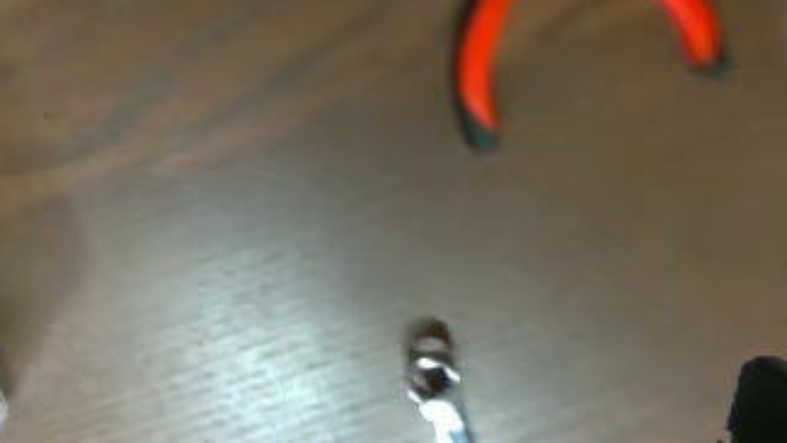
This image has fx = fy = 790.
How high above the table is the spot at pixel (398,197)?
0.000 m.
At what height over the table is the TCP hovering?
0.183 m.
